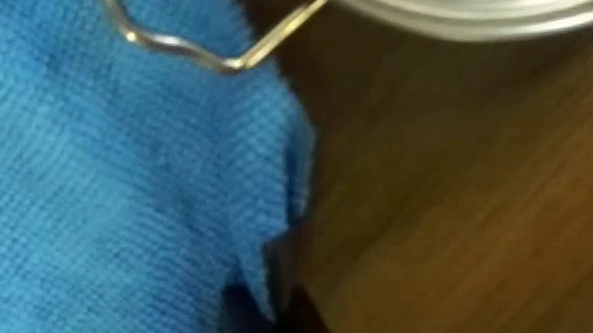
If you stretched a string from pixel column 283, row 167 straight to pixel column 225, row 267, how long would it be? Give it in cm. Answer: 2.6
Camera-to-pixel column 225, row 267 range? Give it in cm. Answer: 16.8
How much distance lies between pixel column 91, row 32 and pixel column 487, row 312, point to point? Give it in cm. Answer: 10.1
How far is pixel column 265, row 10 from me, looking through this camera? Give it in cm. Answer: 15.2
